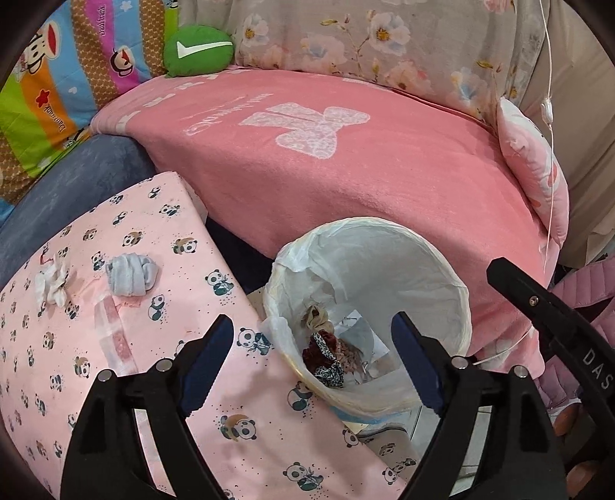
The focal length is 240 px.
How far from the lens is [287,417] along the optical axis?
0.586 feet

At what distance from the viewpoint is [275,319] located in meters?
0.22

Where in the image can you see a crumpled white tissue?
(52, 282)

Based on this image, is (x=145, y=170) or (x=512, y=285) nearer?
(x=512, y=285)

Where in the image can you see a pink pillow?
(534, 169)

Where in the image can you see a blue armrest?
[85, 184]

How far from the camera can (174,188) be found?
0.35 m

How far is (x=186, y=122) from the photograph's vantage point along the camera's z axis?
41.8 cm

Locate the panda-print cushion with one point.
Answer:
(198,452)

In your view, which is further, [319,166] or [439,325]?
[319,166]

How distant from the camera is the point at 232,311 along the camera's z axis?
23.8 centimetres

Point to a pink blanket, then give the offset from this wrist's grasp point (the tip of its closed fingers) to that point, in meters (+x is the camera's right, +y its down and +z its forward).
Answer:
[346,173], offset (0.050, -0.152, 0.207)

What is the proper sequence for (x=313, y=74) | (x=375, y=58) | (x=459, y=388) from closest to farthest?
(x=459, y=388)
(x=375, y=58)
(x=313, y=74)

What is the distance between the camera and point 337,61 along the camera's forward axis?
2.289 ft

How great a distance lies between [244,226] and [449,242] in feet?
1.27

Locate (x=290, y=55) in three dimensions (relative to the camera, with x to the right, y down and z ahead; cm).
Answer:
(-9.5, -83.7, 74.5)

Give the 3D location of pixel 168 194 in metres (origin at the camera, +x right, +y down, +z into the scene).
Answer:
(-0.246, -0.097, 0.339)

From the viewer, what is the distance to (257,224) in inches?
18.08

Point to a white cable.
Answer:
(549, 115)

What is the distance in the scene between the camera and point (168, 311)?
226 mm

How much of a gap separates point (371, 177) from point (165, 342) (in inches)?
13.81

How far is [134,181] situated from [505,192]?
3.284ft

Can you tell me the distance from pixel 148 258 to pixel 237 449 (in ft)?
0.75
